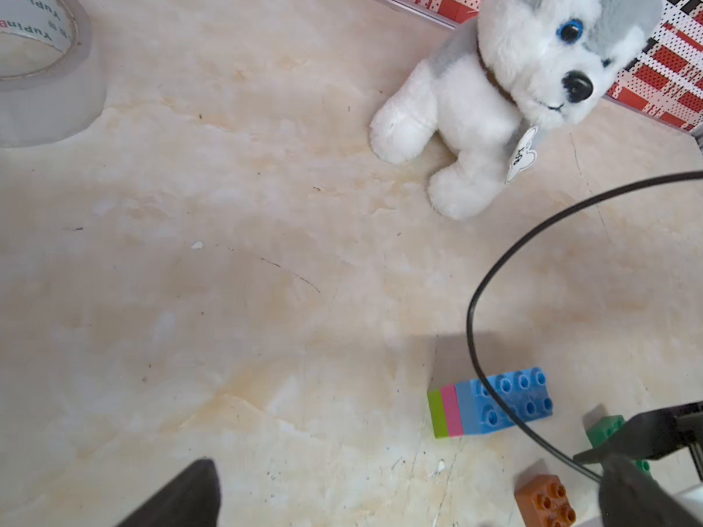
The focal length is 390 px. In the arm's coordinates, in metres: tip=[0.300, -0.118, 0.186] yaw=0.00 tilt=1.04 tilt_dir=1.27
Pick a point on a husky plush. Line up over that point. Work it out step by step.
Husky plush: pixel (526, 68)
Spot straight below the gripper: (275, 483)
Offset right in the image: about 0.101 m
Offset up in the image: about 0.224 m
Image right, in the arm's axes = (cos(yaw), sin(yaw)) = (cos(0.00), sin(0.00)) = (1.000, 0.000)
Image up, in the arm's axes = (-sin(yaw), cos(yaw)) = (0.000, 1.000)
Move = offset right * image right + offset up * image up = 0.101 * (1.000, 0.000) + 0.224 * (0.000, 1.000) = (0.101, 0.224) m
New position = tip + move = (0.300, -0.118) + (0.101, 0.224) = (0.401, 0.106) m
Length of the move = sqrt(0.101^2 + 0.224^2) = 0.246 m
Lined up already (within 0.02 m)? 0.246 >= 0.02, so no
